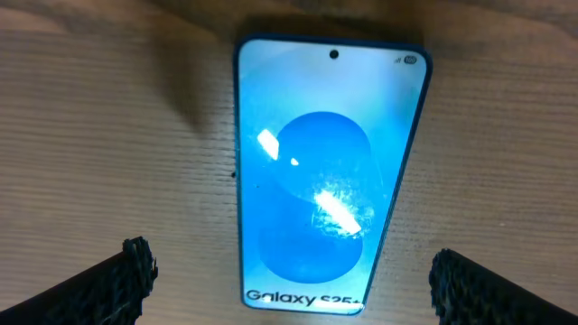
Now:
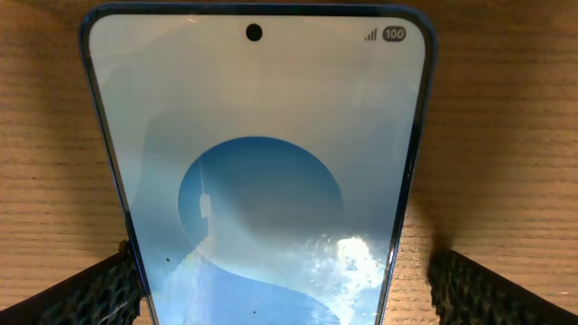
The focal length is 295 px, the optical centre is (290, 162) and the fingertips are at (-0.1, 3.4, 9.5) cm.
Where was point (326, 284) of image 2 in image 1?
[354, 207]
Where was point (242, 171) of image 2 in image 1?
[314, 133]
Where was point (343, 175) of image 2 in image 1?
[372, 136]
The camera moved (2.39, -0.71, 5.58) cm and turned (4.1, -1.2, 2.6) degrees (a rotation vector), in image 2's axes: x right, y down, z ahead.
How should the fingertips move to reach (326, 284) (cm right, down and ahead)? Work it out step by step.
In image 1: (354, 207)
Lens distortion: small
Corrected for the turn = (354, 207) rotated by (-4.1, 1.2, -2.6) degrees = (364, 226)
Parallax in y = 226 − 284 = -58 px
Pixels from centre = 226 − 162 = 64 px
Depth = (focal length × move down − pixels from centre × move ahead) ÷ parallax = (295 × (-0.71) − 64 × 5.58) ÷ (-58) = (-209.45 − 357.12) ÷ (-58) = -566.57 ÷ (-58) = 9.8 cm
Right of the camera = (x − centre x) × depth ÷ focal length = (326 − 290) × 9.8 ÷ 295 = 1.2 cm
Down from the camera = (y − centre y) × depth ÷ focal length = (284 − 162) × 9.8 ÷ 295 = 4.1 cm
From the fingertips = (right, down, depth) − fingertips = (1.2, 4.1, 9.8) − (-0.1, 3.4, 9.5) = (1.3, 0.7, 0.3) cm
If I closed now, would that point be between the fingertips? yes
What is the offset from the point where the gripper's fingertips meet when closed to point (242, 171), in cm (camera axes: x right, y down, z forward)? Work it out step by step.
In image 1: (314, 133)
Lens distortion: small
Corrected for the turn = (314, 133) rotated by (-4.1, 1.2, -2.6) degrees = (319, 153)
Parallax in x = 319 − 242 = 77 px
Pixels from centre = 319 − 290 = 29 px
Depth = (focal length × move right − pixels from centre × move ahead) ÷ parallax = (295 × 2.39 − 29 × 5.58) ÷ 77 = (705.05 − 161.82) ÷ 77 = 543.23 ÷ 77 = 7.1 cm
Right of the camera = (x − centre x) × depth ÷ focal length = (242 − 290) × 7.1 ÷ 295 = -1.2 cm
Down from the camera = (y − centre y) × depth ÷ focal length = (171 − 162) × 7.1 ÷ 295 = 0.2 cm
From the fingertips = (right, down, depth) − fingertips = (-1.2, 0.2, 7.1) − (-0.1, 3.4, 9.5) = (-1.1, -3.2, -2.4) cm
If I closed now, would that point be between the fingertips? no
